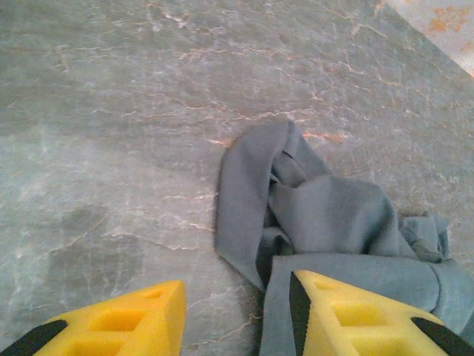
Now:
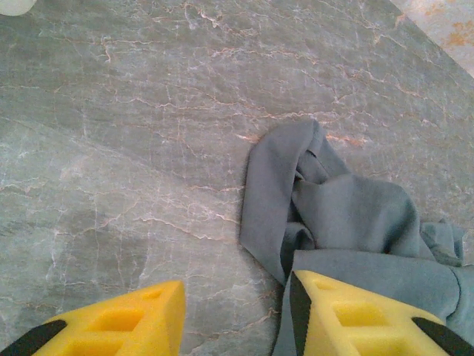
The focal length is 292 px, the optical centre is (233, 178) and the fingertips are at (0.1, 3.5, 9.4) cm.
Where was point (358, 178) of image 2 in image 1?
[336, 178]
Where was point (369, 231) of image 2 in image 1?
[347, 232]
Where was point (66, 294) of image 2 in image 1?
[32, 318]
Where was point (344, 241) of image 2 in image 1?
[322, 244]
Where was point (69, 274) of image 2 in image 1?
[35, 297]
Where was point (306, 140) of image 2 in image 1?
[280, 142]
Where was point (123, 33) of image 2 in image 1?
[81, 40]
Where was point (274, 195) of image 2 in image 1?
[249, 201]
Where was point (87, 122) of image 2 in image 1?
[46, 138]
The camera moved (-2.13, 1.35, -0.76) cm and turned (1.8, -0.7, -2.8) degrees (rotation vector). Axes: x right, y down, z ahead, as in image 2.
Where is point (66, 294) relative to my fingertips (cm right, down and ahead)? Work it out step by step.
In image 1: (32, 318)
Lens distortion: small
With the camera's turn undone = (32, 318) rotated by (-1.8, 0.7, 2.8) degrees = (27, 318)
Shift in x = 27 - 66 = -39 px
Pixels from centre = 27 - 233 = -206 px
Depth = (focal length · move right - pixels from centre · move ahead) / shift = (292 · (-2.13) - (-206) · (-0.76)) / (-39) = (-621.96 - 156.56) / (-39) = -778.52 / (-39) = 20.0 cm
Right of the camera ≈ -11.6 cm
Down from the camera ≈ 8.0 cm
Offset = (right, down, depth) - fingertips = (-11.6, 8.0, 20.0) - (0.1, 3.5, 9.4) = (-11.7, 4.5, 10.6) cm
Would closing now pinch that exact spot? no
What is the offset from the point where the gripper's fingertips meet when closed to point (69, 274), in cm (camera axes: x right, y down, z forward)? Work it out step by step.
In image 1: (35, 297)
Lens distortion: small
With the camera's turn undone = (35, 297) rotated by (-1.8, 0.7, 2.8) degrees = (32, 297)
Shift in x = 32 - 69 = -37 px
Pixels from centre = 32 - 233 = -201 px
Depth = (focal length · move right - pixels from centre · move ahead) / shift = (292 · (-2.13) - (-201) · (-0.76)) / (-37) = (-621.96 - 152.76) / (-37) = -774.72 / (-37) = 20.9 cm
Right of the camera ≈ -11.9 cm
Down from the camera ≈ 6.9 cm
Offset = (right, down, depth) - fingertips = (-11.9, 6.9, 20.9) - (0.1, 3.5, 9.4) = (-12.0, 3.4, 11.5) cm
Would closing now pinch that exact spot? no
